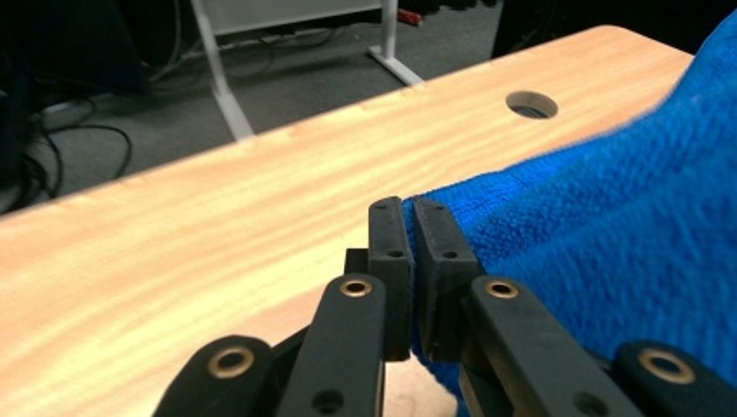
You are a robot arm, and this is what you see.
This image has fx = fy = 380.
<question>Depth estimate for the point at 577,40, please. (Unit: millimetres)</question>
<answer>Close to 467 mm.</answer>
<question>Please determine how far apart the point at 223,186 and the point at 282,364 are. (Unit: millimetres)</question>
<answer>~240 mm</answer>
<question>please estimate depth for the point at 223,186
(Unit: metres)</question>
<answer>The point at 223,186 sits about 0.282 m away.</answer>
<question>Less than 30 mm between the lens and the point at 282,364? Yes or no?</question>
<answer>no</answer>
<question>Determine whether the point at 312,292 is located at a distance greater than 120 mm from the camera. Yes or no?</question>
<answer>yes</answer>
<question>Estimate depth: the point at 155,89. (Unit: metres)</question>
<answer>The depth is 1.558 m.</answer>
